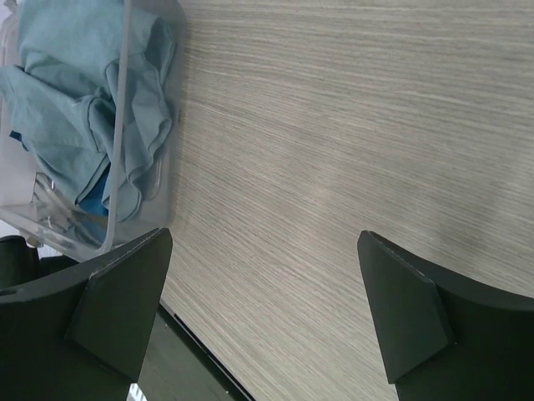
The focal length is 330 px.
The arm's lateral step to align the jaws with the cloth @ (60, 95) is 24.2 cm left.
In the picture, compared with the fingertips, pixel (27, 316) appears lower.
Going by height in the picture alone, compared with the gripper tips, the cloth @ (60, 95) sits higher.
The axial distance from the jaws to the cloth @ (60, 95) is 25.4 cm.
